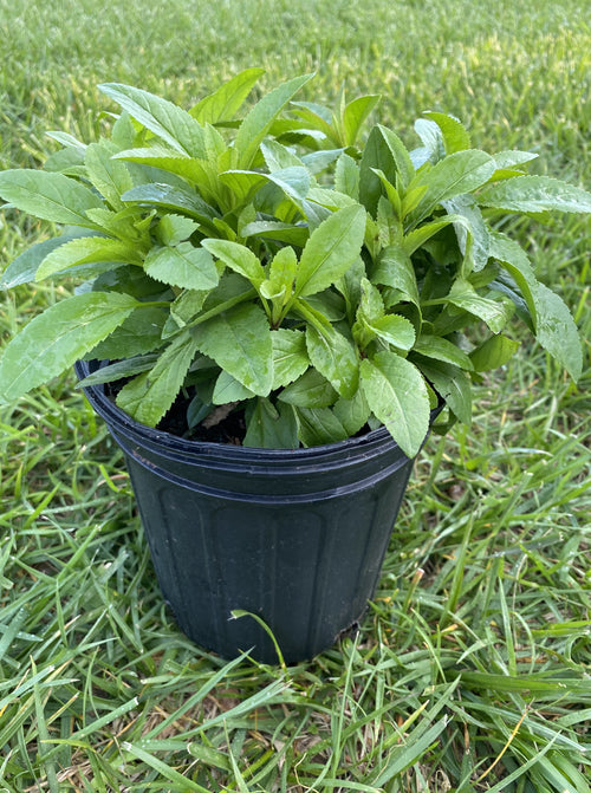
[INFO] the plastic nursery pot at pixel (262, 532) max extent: 166 millimetres
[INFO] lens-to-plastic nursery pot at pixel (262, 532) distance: 481 millimetres
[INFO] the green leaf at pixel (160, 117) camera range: 436 millimetres
